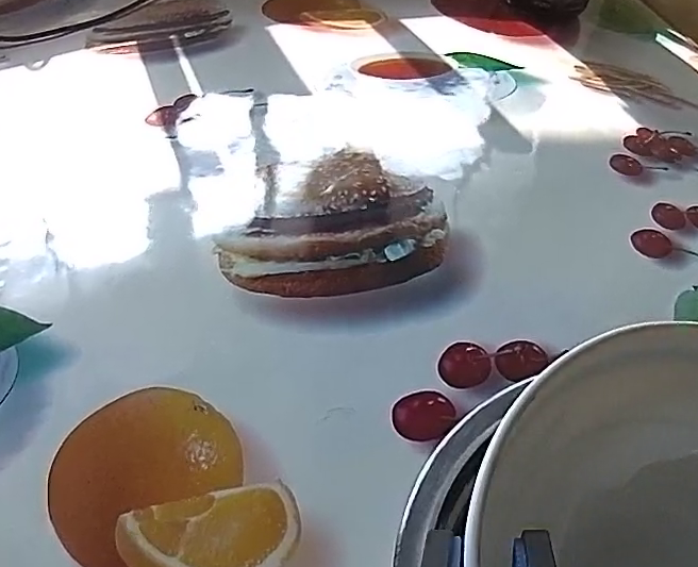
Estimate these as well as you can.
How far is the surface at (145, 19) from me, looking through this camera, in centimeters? Its depth is about 38.9 cm.
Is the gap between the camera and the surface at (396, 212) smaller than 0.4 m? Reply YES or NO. YES
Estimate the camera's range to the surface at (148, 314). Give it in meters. Roughly 0.227 m.
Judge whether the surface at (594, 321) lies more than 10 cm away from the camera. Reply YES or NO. YES
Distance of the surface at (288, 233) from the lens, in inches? I'd estimate 10.1 in.
